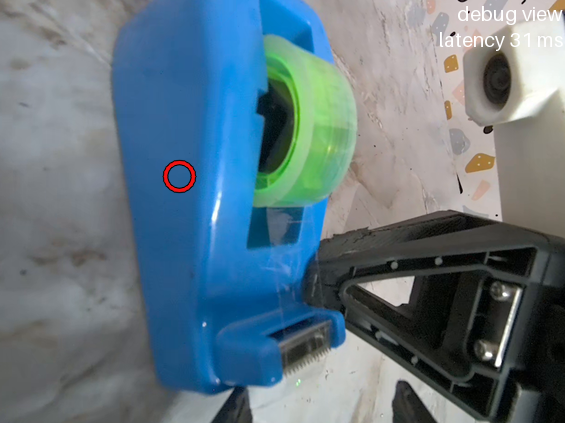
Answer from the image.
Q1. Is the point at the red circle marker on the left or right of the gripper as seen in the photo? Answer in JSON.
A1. {"value": "left"}

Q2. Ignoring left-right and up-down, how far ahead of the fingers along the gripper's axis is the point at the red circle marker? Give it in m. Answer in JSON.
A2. {"value_m": 0.012}

